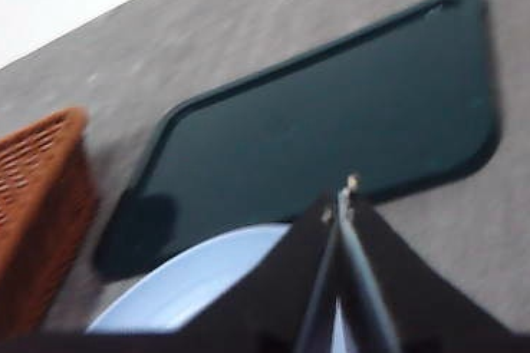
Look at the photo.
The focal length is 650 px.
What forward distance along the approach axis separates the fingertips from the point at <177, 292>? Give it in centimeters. 14 centimetres or so.
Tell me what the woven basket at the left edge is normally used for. It is normally used for holding or storing small items.
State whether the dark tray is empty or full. Mostly empty
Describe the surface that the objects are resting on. They are resting on a flat, greyish surface.
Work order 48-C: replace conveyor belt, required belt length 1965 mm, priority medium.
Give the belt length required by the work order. The required belt length is 1965 mm.
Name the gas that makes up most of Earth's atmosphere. Nitrogen makes up most of Earth's atmosphere.
